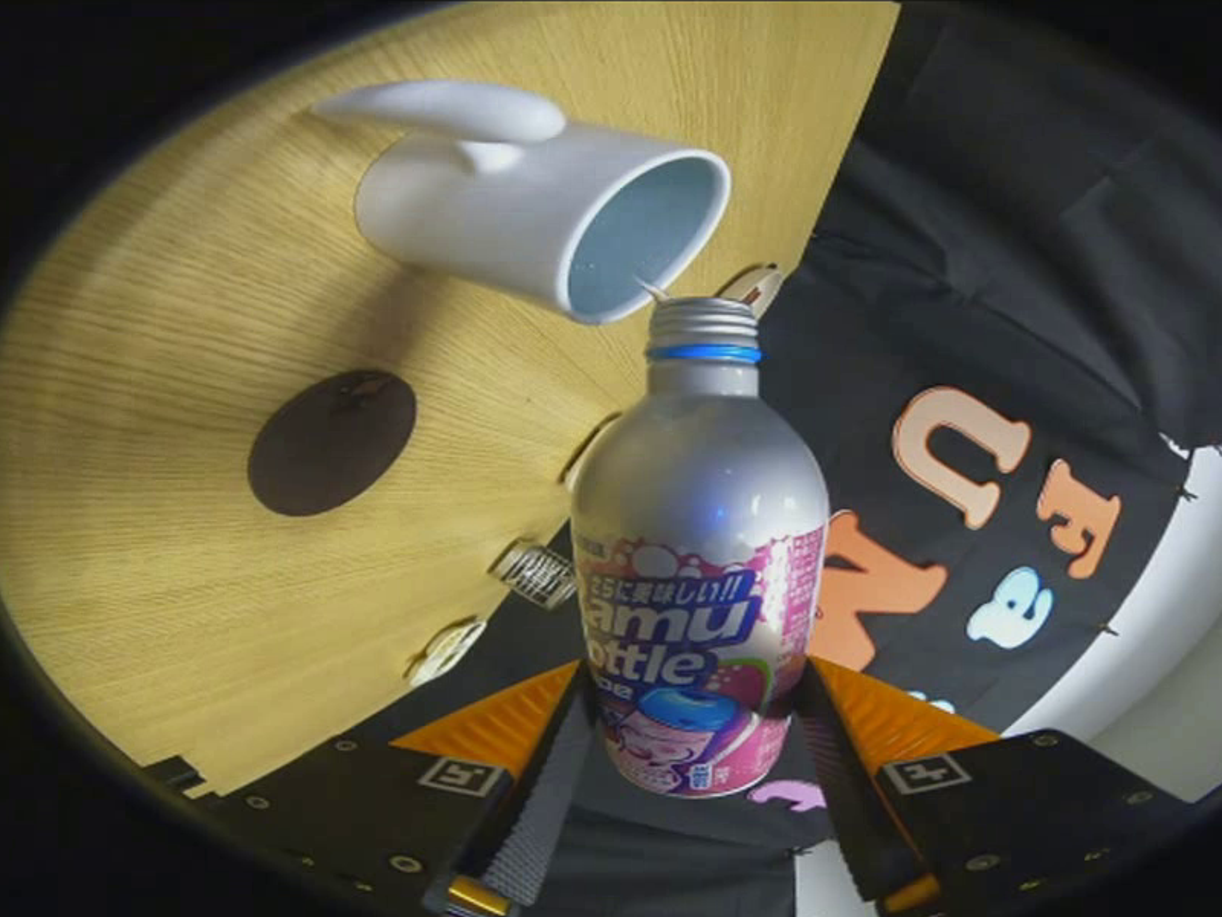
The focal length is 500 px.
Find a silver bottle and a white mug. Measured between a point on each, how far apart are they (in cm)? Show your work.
Silver bottle: pixel (700, 486), depth ≈ 10.0 cm
White mug: pixel (523, 199), depth ≈ 9.9 cm
Difference in the image plane ≈ 9.2 cm
Depth difference = 10.0 - 9.9 = 0.1 cm
Total distance = √(difference in the image plane² + depth difference²) = √(9.2² + 0.1²) = 9.2 cm
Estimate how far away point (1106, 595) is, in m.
0.822
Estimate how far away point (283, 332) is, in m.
0.126
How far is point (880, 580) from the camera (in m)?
0.875
